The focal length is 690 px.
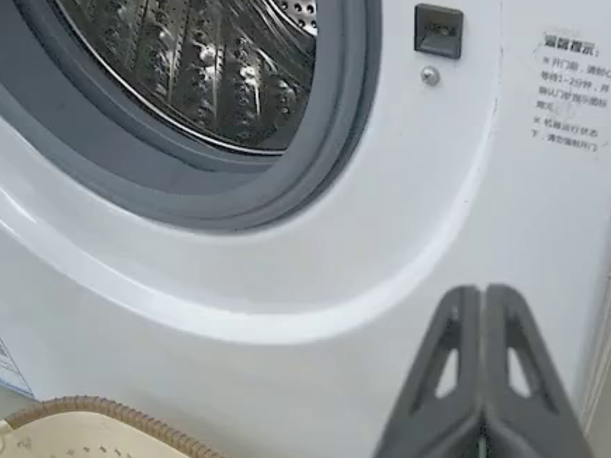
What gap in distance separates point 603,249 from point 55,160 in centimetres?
39.0

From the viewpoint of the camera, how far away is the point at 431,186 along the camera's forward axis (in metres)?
0.354

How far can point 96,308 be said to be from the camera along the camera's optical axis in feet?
1.903

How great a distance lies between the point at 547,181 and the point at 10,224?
439 millimetres

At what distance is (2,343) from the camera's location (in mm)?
724

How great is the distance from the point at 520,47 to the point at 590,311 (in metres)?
0.135

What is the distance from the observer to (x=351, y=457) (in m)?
0.510

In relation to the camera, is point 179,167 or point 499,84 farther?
point 179,167

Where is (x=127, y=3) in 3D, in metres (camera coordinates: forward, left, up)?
(0.597, 0.137, 0.177)

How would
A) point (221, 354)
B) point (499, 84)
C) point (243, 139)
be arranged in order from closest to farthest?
point (499, 84), point (221, 354), point (243, 139)

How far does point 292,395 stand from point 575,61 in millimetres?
327

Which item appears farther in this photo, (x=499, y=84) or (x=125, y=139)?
(x=125, y=139)

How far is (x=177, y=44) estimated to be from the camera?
0.610m

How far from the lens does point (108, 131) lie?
0.549m

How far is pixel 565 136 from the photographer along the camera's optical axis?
27.8 centimetres

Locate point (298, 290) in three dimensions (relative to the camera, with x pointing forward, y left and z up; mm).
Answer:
(463, 4, -40)

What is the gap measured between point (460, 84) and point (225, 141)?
0.283m

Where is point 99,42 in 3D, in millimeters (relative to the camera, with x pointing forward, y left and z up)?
(587, 155, 143)

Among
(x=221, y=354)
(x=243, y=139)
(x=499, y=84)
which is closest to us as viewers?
(x=499, y=84)

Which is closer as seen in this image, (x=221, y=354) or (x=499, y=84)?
(x=499, y=84)

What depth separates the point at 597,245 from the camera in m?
0.297

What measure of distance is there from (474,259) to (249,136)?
0.930 ft

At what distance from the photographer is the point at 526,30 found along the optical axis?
0.869 ft
